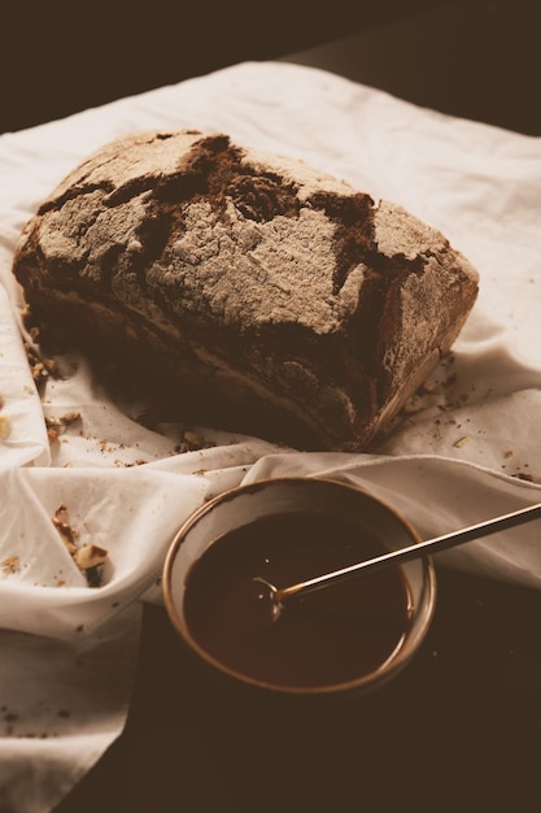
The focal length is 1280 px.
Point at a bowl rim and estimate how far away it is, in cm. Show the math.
Location: (284, 688)
Edges: (170, 546), (424, 637)
Apparent span = sqrt((424 - 170)^2 + (637 - 546)^2) = 270 px
True span: about 10.1 cm
Distance from the camera = focal length * true span / apparent span = 1280 * 10.1 / 270 = 47.9 cm
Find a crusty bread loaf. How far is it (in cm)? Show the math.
Location: (243, 286)
Edges: (29, 224), (449, 344)
Apparent span = sqrt((449 - 29)^2 + (344 - 224)^2) = 437 px
True span: about 21.8 cm
Distance from the camera = focal length * true span / apparent span = 1280 * 21.8 / 437 = 63.9 cm
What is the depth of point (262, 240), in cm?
63.1
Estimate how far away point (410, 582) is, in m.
0.51
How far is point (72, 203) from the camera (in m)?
0.68
